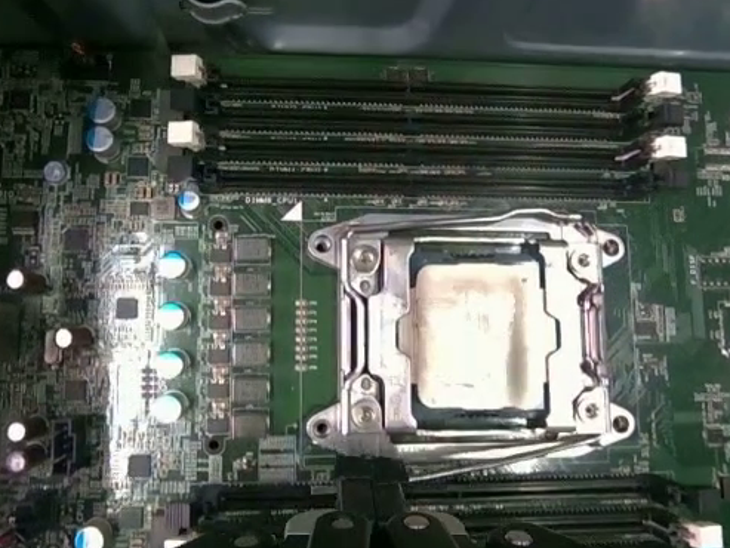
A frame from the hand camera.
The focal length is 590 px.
Prompt: I need to know: is the point at (661, 117) over 410 mm from the camera? Answer yes or no.
Response: No

Prompt: How far is it from the point at (107, 296) over to the point at (267, 19)?
Response: Around 98 mm

Prompt: please estimate depth for the point at (283, 400)
Response: Around 179 mm

Prompt: What's the depth to the point at (267, 19)?
Response: Around 177 mm

Prompt: I'd like to know the distance between the point at (433, 28) and the point at (661, 117).
Response: Around 76 mm

Prompt: From the camera, how far is the point at (726, 504)?
Response: Around 195 mm

